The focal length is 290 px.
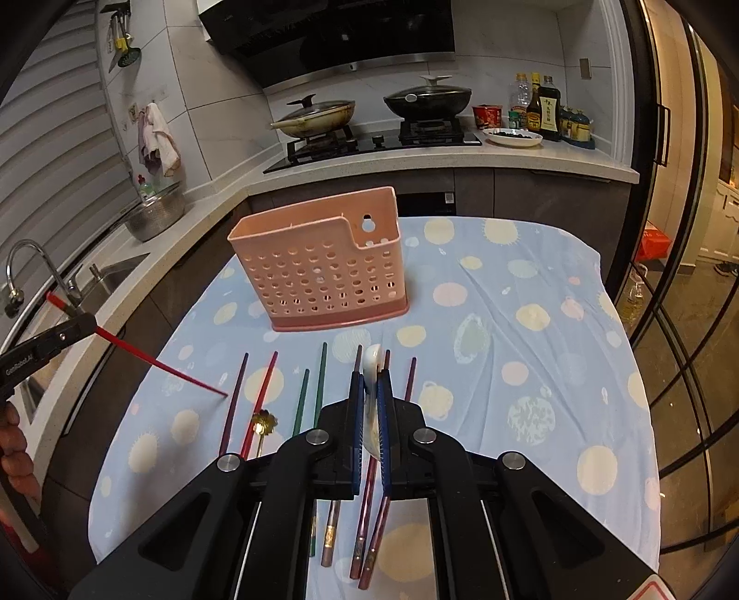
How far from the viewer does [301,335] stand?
36.1cm

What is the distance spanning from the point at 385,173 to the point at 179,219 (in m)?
0.69

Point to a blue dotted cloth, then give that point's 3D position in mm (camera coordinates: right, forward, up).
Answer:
(508, 323), at (164, 315, -16)

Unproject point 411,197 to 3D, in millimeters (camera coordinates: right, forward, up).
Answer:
(121, 811, 340)

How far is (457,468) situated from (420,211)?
86.2cm

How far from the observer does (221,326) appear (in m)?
0.40

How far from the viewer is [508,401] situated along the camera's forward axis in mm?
246

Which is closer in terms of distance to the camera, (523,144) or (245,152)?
(523,144)

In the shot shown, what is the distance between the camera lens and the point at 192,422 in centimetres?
28.2

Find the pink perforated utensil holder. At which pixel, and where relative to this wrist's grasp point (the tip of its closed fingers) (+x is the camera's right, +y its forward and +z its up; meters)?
(319,273), offset (-0.057, 0.177, 0.077)

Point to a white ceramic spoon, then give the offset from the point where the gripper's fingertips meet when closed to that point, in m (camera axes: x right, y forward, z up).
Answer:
(371, 365), offset (-0.001, -0.014, 0.014)

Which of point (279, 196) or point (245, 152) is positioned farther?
point (245, 152)

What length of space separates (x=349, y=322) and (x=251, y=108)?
4.102 feet

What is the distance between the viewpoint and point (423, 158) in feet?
2.32

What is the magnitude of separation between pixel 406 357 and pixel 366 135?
1129 millimetres

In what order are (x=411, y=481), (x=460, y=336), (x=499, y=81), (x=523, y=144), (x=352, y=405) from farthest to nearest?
(x=499, y=81)
(x=523, y=144)
(x=460, y=336)
(x=352, y=405)
(x=411, y=481)

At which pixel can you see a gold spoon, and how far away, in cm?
(262,423), 26.7 cm

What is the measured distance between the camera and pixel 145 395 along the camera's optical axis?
322mm

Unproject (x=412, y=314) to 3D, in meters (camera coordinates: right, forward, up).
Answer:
(0.051, 0.355, -0.005)

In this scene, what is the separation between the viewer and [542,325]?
0.30m

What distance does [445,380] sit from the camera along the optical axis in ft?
0.92
